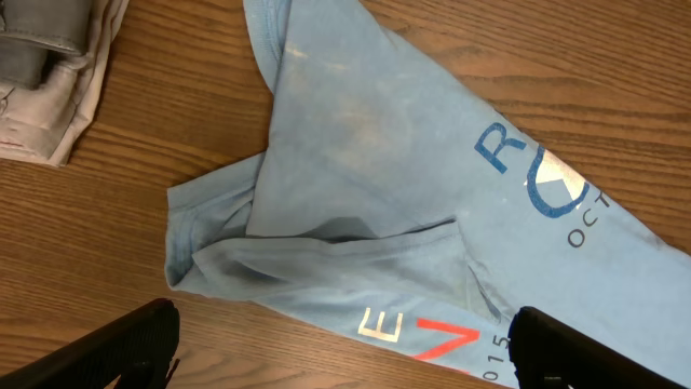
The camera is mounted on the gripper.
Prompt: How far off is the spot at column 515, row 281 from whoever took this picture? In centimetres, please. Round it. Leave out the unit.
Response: 27

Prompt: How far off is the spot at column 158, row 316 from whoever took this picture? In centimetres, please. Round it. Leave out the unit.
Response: 9

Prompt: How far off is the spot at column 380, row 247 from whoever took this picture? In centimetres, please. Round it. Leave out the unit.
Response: 27

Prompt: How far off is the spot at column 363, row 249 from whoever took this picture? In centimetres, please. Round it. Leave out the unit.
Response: 27

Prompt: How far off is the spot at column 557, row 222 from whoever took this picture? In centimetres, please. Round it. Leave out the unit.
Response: 27

